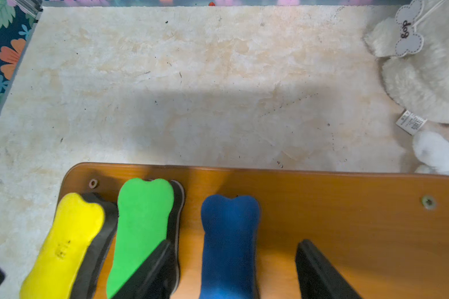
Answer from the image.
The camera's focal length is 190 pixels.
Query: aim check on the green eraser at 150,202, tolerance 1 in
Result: no
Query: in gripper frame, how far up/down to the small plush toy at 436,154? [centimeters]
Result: 2.5 cm down
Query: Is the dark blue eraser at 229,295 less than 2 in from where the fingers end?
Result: yes
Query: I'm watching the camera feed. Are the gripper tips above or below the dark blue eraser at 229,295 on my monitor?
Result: above
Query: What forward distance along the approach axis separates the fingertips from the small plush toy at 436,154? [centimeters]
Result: 12.9 cm
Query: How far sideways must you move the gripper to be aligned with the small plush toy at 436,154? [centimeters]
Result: 23.4 cm to the right
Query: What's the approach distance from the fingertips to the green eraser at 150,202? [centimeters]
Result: 3.3 cm
